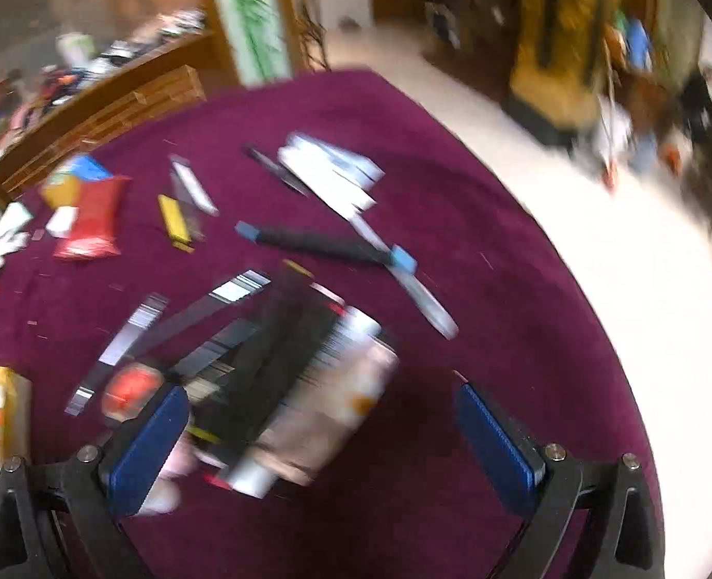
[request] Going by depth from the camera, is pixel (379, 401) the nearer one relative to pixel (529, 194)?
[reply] yes
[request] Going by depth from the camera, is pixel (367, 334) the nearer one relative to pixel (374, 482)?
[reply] no
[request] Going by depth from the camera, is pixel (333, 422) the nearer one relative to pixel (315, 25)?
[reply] yes
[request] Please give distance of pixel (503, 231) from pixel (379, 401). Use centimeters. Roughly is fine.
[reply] ~18 cm
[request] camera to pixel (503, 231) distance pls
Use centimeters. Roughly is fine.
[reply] ~26 cm
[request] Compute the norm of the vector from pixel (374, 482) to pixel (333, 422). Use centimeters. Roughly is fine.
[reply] ~5 cm
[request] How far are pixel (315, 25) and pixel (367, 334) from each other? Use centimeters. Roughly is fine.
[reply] ~287 cm
